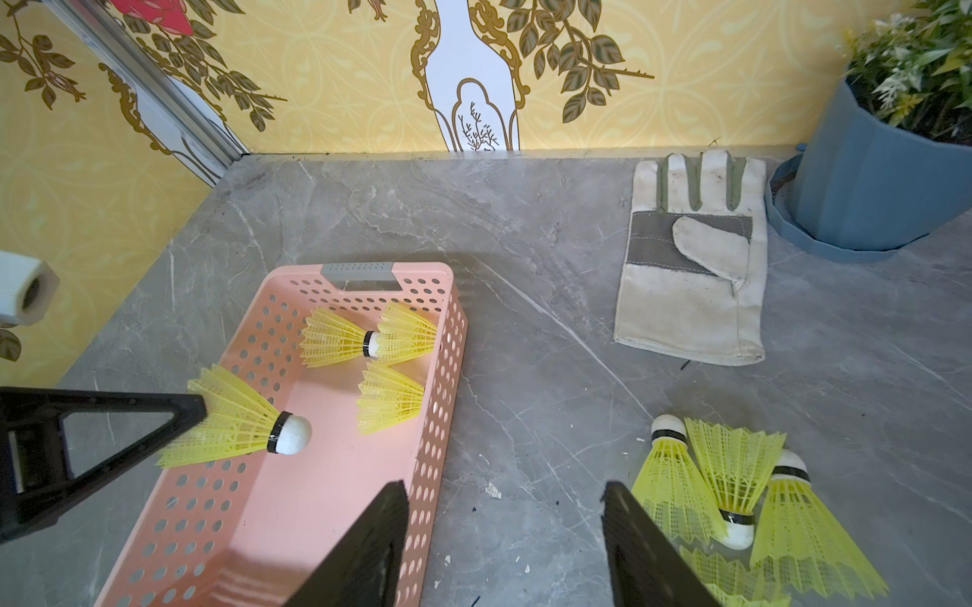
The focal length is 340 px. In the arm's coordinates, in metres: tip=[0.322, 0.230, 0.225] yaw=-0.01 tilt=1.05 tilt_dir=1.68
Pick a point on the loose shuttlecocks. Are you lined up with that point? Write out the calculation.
Loose shuttlecocks: at (733, 468)
Spot straight below the gripper: (553, 528)
Gap right in the image ≈ 0.130 m
Gap up in the image ≈ 0.033 m
Image right, in the arm's axes = (cos(yaw), sin(yaw)) = (cos(-0.01), sin(-0.01)) = (1.000, -0.010)
Image up, in the arm's axes = (-sin(yaw), cos(yaw)) = (0.010, 1.000)
Move = gap right × image right + gap up × image up = 0.130 × (1.000, -0.010) + 0.033 × (0.010, 1.000) = (0.130, 0.032) m
Target = tip + move = (0.322, 0.230) + (0.130, 0.032) = (0.452, 0.262) m
Distance to move = √(0.130² + 0.032²) = 0.134 m
Lined up (within 0.02 m)? 0.134 ≥ 0.02, so no
